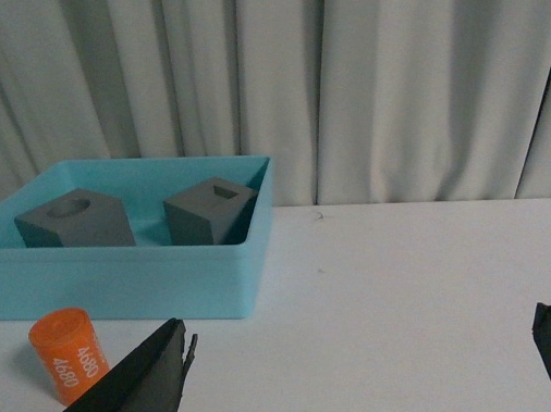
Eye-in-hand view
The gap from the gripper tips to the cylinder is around 34 cm.
